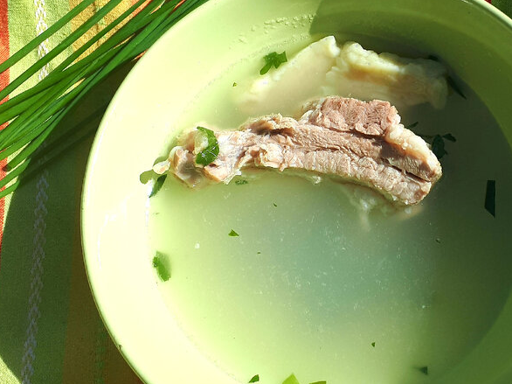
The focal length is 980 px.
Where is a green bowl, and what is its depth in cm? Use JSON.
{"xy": [291, 27], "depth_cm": 31.9}
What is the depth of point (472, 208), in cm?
31.3
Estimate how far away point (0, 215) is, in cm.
32.4
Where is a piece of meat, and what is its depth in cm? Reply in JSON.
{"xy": [325, 150], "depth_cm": 31.2}
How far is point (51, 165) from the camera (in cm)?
32.7
